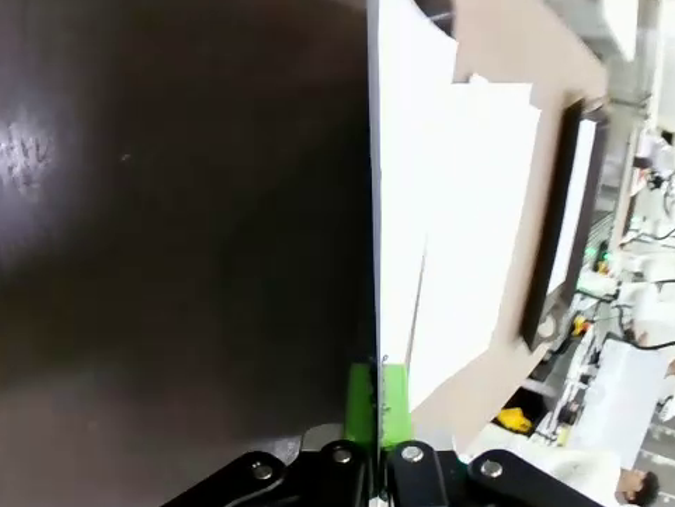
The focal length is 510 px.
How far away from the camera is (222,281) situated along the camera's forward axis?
0.220m

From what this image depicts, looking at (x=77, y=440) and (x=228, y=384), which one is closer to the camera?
(x=77, y=440)

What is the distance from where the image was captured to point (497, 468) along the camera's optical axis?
9.7 centimetres

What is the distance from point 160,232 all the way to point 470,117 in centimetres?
28.2

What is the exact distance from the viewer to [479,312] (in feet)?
1.753

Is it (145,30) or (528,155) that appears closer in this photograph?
(145,30)

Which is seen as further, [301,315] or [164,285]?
[301,315]

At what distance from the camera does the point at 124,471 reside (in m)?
0.198

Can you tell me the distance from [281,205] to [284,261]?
30 mm

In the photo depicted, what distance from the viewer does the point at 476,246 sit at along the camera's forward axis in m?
0.470

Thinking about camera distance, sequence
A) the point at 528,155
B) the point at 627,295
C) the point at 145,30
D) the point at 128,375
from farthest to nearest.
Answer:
the point at 627,295, the point at 528,155, the point at 128,375, the point at 145,30

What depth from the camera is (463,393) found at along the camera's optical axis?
1.894 feet

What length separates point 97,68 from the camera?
14.6cm

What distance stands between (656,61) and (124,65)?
12.681ft

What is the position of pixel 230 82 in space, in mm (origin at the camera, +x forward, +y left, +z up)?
(193, 43, 68)

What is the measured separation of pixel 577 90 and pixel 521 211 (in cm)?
25.7

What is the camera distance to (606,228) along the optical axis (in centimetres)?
248.8

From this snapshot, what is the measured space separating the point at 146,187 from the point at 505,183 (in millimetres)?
403

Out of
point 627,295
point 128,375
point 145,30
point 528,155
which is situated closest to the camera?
point 145,30

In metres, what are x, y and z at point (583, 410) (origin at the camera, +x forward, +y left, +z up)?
(2.305, -1.250, -0.820)

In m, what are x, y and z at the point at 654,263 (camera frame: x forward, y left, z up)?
(2.469, -1.785, -0.068)

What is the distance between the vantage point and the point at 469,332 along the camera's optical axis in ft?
1.721

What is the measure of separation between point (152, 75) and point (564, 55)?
57.5cm
